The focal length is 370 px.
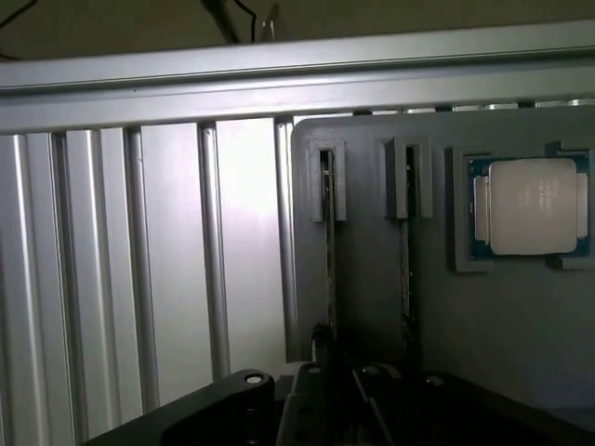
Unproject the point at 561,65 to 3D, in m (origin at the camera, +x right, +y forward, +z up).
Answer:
(0.131, 0.178, 0.080)

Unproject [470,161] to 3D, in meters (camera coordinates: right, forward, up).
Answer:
(0.079, 0.164, 0.030)

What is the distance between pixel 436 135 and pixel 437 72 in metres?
0.04

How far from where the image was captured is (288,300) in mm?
188

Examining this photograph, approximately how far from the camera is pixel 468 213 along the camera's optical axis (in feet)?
0.54

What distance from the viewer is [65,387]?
0.20 metres

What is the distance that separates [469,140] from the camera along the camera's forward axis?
169 millimetres

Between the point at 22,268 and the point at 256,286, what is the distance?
12.6 cm

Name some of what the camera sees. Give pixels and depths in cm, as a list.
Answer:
- square silver processor (533, 206): 15.9 cm
- grey holder (522, 324): 17.4 cm

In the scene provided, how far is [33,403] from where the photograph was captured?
7.75 inches

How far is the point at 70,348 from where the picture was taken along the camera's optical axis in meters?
0.20

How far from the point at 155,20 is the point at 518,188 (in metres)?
1.16

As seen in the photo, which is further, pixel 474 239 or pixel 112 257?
pixel 112 257

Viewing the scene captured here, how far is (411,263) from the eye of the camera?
17.2 cm

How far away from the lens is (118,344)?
193 millimetres

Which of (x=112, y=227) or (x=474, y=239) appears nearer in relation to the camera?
(x=474, y=239)

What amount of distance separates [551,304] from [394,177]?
0.328 ft
